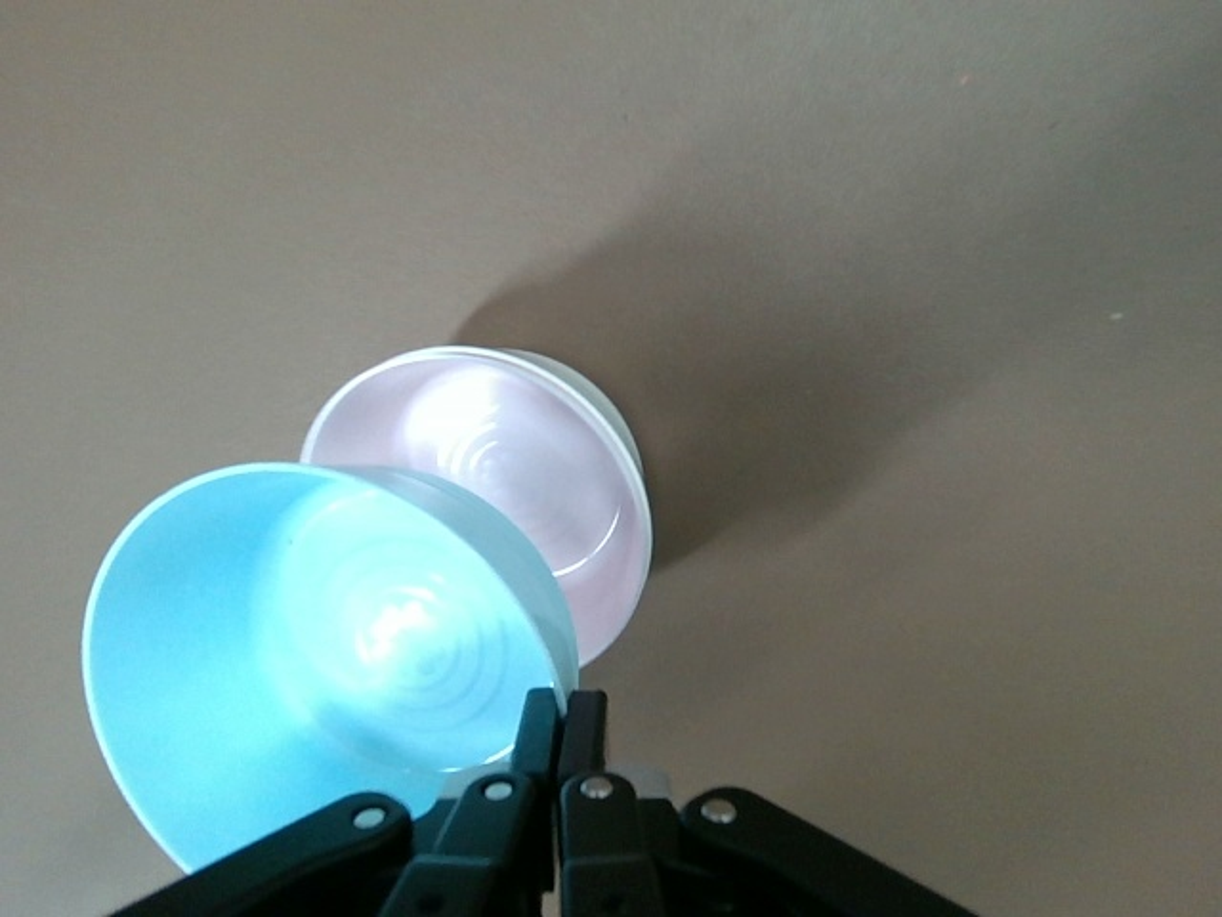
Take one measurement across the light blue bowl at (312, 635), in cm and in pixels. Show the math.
Actual size ≈ 10.7 cm
Edge pixels: (86, 698), (556, 586)
Size in pixels = √((556 − 86)² + (698 − 586)²) = 483 px
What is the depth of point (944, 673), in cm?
27.5
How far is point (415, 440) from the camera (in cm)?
26.3
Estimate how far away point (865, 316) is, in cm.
24.2
